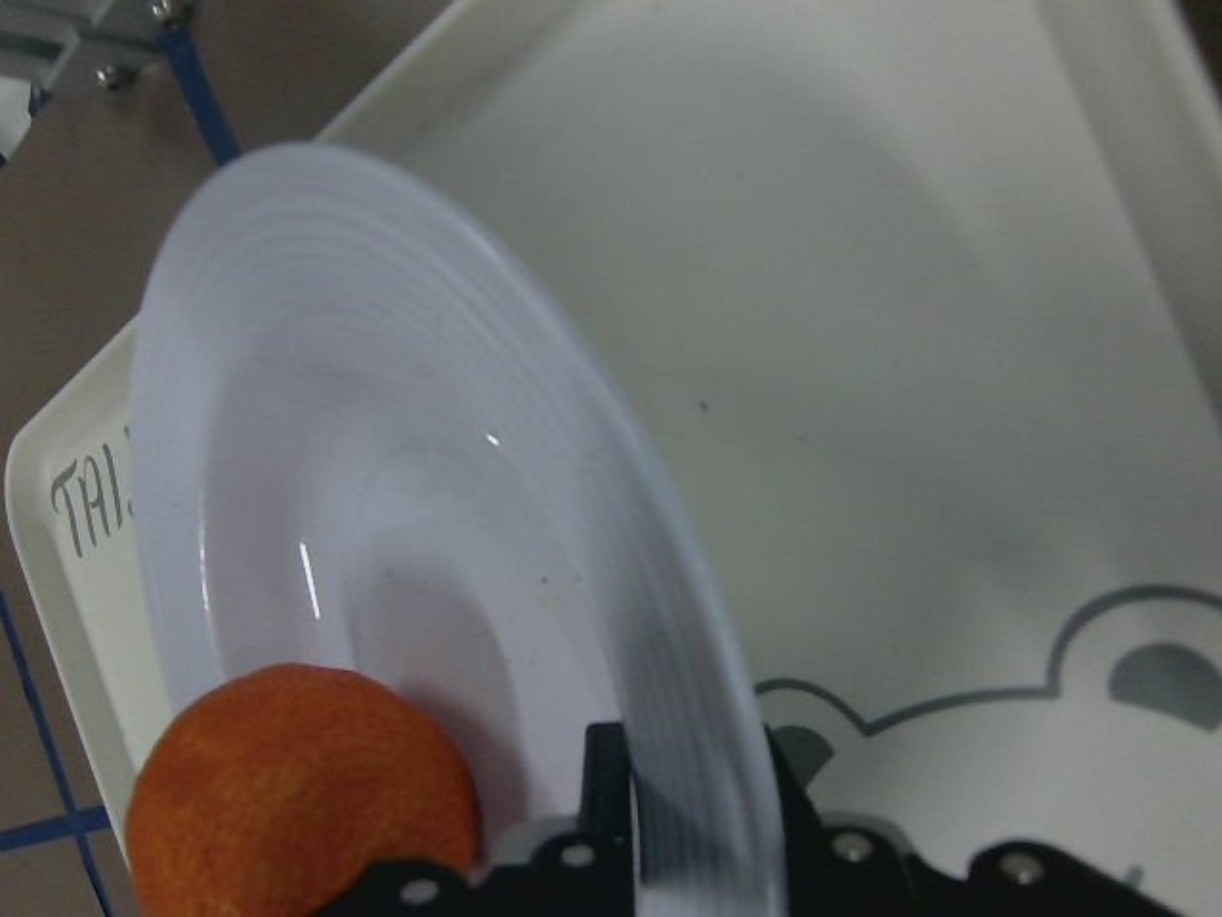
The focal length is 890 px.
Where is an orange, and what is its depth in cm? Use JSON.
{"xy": [298, 774], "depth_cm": 16.4}
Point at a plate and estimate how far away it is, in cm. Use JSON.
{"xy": [401, 486], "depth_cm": 19.2}
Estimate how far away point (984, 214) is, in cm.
14.9
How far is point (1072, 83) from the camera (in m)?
0.139
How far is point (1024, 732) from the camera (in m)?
0.159
